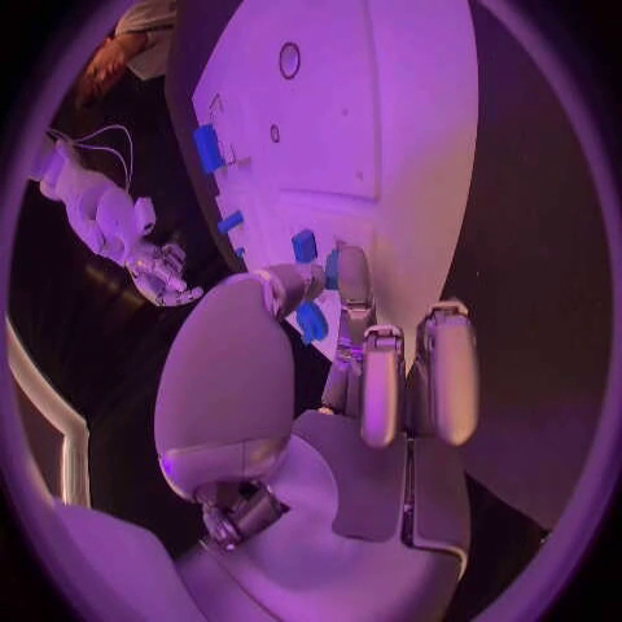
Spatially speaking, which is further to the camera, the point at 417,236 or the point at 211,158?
the point at 211,158

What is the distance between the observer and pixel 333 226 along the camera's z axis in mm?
137

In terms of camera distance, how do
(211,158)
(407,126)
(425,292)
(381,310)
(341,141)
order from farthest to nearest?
(211,158) > (381,310) > (425,292) > (341,141) > (407,126)

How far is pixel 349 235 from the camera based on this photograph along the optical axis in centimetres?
13.1

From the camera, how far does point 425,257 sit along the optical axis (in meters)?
0.099

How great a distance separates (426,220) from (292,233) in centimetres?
13.1

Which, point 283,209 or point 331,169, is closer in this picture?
point 331,169

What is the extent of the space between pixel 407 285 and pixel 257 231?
0.656 feet

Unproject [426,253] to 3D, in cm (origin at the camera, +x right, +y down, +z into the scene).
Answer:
(7.2, -3.0, 9.7)

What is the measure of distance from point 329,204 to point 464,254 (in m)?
0.098

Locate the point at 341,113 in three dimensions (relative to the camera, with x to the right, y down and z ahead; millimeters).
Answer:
(17, -95, 80)

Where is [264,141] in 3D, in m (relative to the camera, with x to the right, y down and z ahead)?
(-0.044, -0.125, 0.131)

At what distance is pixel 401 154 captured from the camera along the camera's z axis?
0.076 meters

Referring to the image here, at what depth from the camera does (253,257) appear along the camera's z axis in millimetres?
289

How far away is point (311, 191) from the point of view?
13.1 cm

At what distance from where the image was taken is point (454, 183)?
0.214 ft

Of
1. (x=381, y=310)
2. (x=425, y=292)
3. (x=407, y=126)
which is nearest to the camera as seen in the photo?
(x=407, y=126)

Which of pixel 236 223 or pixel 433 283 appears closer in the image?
pixel 433 283

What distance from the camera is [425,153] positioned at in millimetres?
67

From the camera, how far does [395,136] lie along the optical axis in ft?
0.237

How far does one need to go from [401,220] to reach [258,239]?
20.0cm

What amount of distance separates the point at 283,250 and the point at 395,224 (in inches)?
5.58

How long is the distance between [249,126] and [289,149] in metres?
0.062
